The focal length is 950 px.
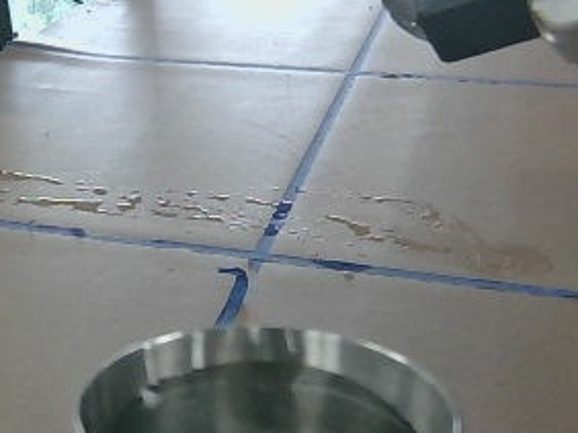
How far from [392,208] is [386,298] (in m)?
0.131

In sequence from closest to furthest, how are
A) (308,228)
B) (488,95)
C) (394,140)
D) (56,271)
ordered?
(56,271)
(308,228)
(394,140)
(488,95)

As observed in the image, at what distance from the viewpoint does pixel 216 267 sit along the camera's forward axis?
63.9cm

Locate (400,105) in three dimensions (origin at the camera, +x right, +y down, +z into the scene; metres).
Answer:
(0.104, -0.104, 0.917)

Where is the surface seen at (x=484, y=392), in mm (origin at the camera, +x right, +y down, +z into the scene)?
(104, 94, 524)

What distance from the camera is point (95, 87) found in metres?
0.966

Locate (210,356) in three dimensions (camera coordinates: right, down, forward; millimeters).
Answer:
(-15, 27, 181)

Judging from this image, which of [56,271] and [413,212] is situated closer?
[56,271]

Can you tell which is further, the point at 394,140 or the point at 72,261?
the point at 394,140

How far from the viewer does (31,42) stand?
109.7 cm

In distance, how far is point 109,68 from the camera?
1022 mm

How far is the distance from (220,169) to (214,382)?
60.8 cm

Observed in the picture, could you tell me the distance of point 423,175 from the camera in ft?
2.552

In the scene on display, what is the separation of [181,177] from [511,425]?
36.3 cm

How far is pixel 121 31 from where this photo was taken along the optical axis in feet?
3.775

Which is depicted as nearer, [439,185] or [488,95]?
[439,185]

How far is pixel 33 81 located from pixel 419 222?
48.2cm

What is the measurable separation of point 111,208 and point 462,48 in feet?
1.696

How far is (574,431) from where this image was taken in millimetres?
498

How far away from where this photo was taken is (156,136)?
0.847 m

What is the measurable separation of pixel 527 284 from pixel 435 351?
0.102 m

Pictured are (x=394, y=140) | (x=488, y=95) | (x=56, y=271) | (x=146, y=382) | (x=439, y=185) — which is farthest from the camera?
(x=488, y=95)

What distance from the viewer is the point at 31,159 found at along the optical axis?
0.802 m
